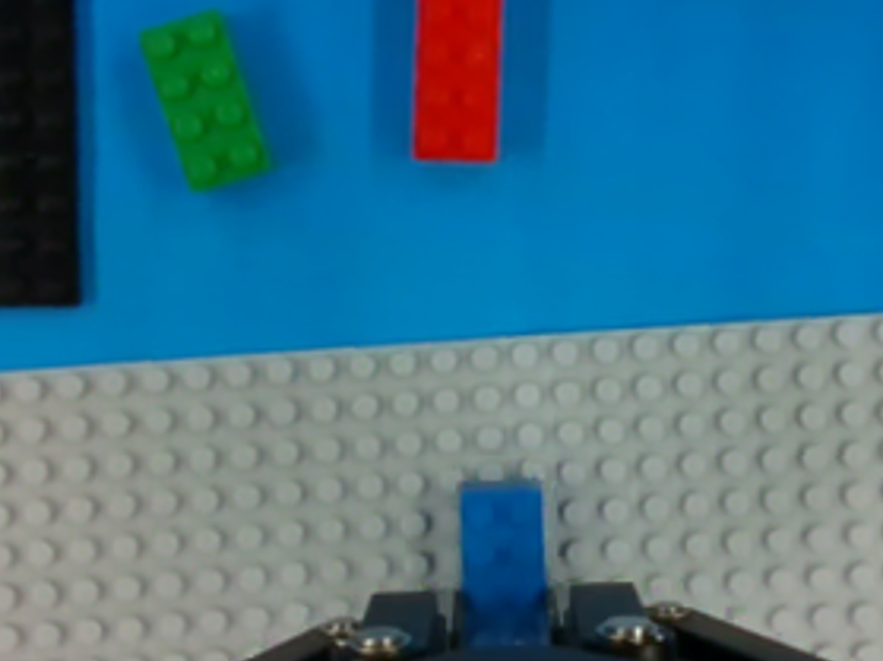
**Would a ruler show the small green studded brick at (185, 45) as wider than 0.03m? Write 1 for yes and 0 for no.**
0

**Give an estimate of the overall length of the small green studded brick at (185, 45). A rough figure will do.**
0.03m

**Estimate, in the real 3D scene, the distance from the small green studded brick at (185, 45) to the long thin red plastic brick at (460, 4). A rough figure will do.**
0.05m

